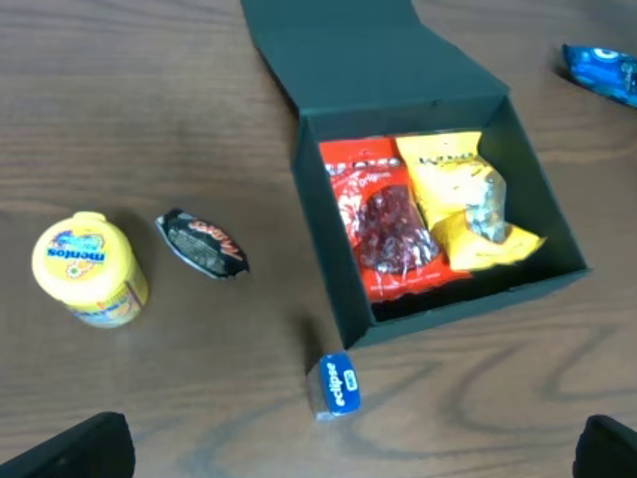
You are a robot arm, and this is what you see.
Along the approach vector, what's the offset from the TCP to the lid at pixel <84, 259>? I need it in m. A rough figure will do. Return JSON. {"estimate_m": 0.20}
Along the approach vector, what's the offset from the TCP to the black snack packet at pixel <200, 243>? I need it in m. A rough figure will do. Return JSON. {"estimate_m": 0.29}
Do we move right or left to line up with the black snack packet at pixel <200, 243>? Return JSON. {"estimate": "left"}
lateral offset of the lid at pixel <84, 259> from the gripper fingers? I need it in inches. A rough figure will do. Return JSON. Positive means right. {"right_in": -6}
